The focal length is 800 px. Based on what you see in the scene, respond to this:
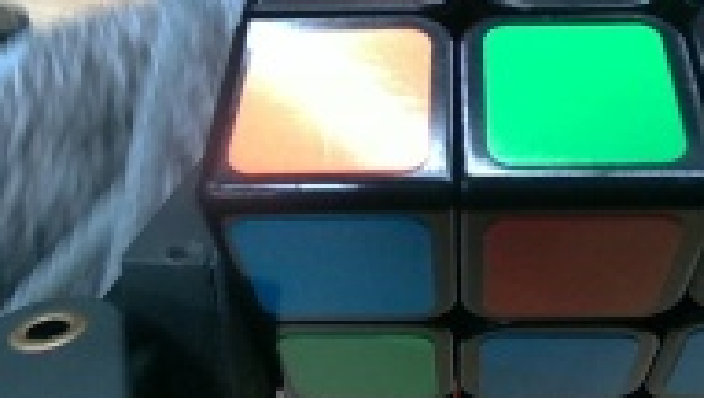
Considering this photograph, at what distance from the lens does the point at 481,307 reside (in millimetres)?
75

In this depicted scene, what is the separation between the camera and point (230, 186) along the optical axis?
0.211 ft

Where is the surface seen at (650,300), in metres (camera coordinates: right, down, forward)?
(0.028, 0.010, 0.073)

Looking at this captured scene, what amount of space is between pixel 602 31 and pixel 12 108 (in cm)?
10.2

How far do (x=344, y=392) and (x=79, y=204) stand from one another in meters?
0.070

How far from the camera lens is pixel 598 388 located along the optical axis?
0.293 ft

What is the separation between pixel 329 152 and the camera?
6.5 cm

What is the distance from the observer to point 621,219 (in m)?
0.063

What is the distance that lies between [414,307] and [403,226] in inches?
0.49

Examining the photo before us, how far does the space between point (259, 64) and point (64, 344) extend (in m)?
0.027

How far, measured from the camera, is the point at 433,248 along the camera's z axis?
0.224 ft

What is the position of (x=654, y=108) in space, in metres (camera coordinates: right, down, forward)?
(0.025, -0.007, 0.064)

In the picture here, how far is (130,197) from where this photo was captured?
0.454ft

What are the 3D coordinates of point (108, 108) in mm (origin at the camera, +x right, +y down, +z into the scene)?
(-41, -16, 145)

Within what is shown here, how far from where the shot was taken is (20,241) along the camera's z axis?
0.139 metres

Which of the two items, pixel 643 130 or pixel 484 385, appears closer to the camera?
pixel 643 130

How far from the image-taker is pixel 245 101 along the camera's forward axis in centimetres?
6.9

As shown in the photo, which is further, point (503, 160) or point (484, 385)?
point (484, 385)

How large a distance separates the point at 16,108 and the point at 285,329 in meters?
0.079

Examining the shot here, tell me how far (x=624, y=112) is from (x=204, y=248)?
3.8 cm
